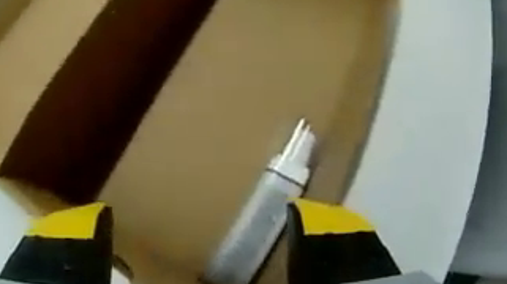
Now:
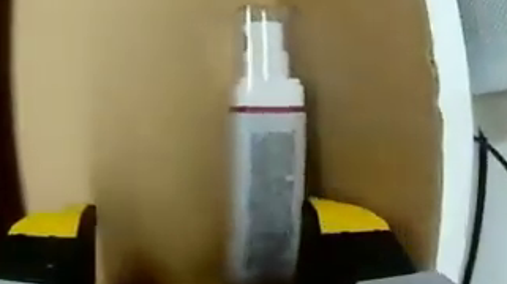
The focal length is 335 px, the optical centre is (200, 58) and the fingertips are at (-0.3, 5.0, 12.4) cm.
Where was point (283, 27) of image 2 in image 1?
[319, 141]
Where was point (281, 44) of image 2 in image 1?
[310, 148]
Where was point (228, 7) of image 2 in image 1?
[298, 117]
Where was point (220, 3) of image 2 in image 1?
[295, 111]
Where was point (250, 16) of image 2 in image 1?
[301, 125]
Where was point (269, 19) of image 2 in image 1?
[309, 131]
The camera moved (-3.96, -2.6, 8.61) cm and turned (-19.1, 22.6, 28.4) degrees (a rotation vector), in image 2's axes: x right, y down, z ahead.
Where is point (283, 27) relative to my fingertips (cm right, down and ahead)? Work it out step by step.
In image 1: (319, 141)
Lens distortion: too large to triangulate
Depth by eye ≈ 13.6 cm
Right of the camera = (x - centre x) * depth / focal length = (283 - 200) * 13.6 / 335 = 3.4 cm
Down from the camera = (y - centre y) * depth / focal length = (27 - 58) * 13.6 / 335 = -1.3 cm
From the fingertips = (right, down, depth) - fingertips = (3.4, -1.3, 13.6) - (-0.3, 5.0, 12.4) = (3.7, -6.3, 1.2) cm
Would the fingertips close on that exact spot? no
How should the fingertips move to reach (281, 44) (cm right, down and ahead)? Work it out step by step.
In image 1: (310, 148)
Lens distortion: too large to triangulate
Depth by eye ≈ 13.1 cm
Right of the camera = (x - centre x) * depth / focal length = (281 - 200) * 13.1 / 335 = 3.2 cm
Down from the camera = (y - centre y) * depth / focal length = (44 - 58) * 13.1 / 335 = -0.5 cm
From the fingertips = (right, down, depth) - fingertips = (3.2, -0.5, 13.1) - (-0.3, 5.0, 12.4) = (3.5, -5.5, 0.7) cm
Would the fingertips close on that exact spot? no
